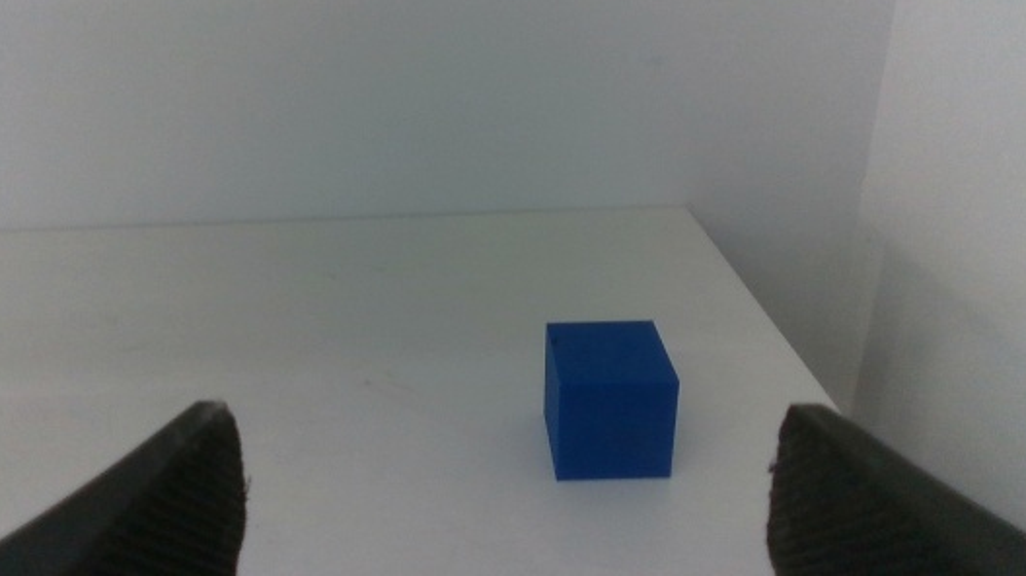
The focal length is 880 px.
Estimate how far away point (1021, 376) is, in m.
0.493
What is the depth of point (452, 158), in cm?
65.0
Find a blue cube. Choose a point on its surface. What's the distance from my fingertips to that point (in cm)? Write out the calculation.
Where the fingertips would meet: at (506, 467), depth ≈ 11.9 cm
Blue cube: at (610, 401), depth ≈ 36.4 cm
Forward = object depth − fingertip depth = 36.4 − 11.9 = 24.5 cm
Right of the fingertips ≈ 5.8 cm
Down from the fingertips ≈ 3.9 cm
Straight-line distance = √(forward² + right² + down²) = √(24.5² + 5.8² + 3.9²) = 25.5 cm
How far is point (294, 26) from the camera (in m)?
0.608
